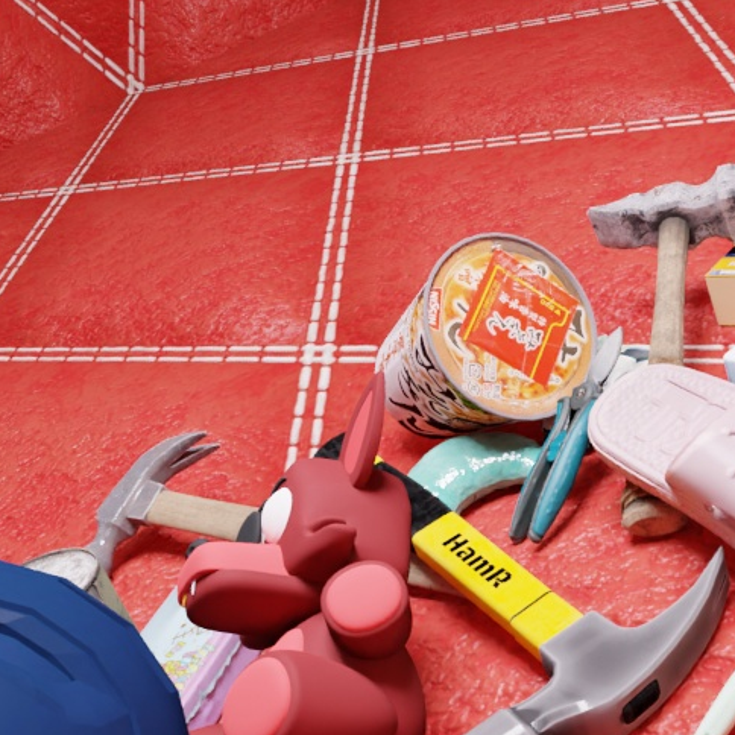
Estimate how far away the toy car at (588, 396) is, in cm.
92.6
